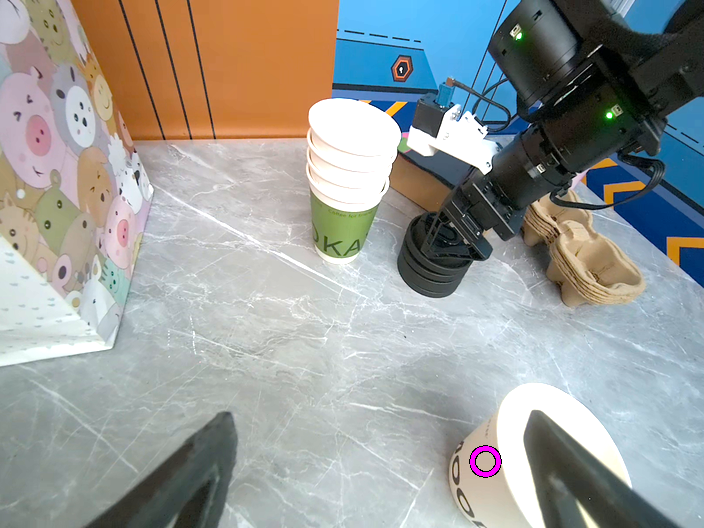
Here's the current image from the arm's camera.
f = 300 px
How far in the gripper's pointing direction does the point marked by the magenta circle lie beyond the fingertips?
about 5.7 cm
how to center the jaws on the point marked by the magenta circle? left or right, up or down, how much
7.1 cm right / 11.2 cm down
